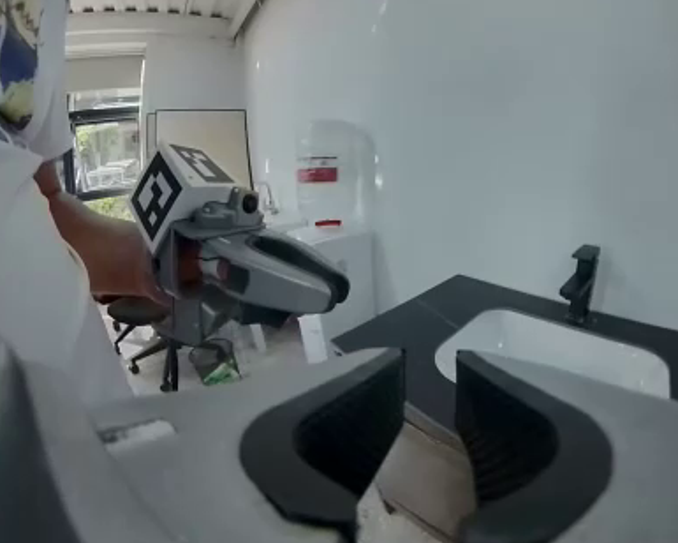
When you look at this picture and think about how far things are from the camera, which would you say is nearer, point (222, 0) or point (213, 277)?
Point (213, 277).

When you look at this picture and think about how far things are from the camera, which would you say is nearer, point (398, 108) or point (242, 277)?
Point (242, 277).

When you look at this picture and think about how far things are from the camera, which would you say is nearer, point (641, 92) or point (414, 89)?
Point (641, 92).

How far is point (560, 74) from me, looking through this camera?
I'd estimate 35.3 centimetres.

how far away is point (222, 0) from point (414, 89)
About 271.3 centimetres.

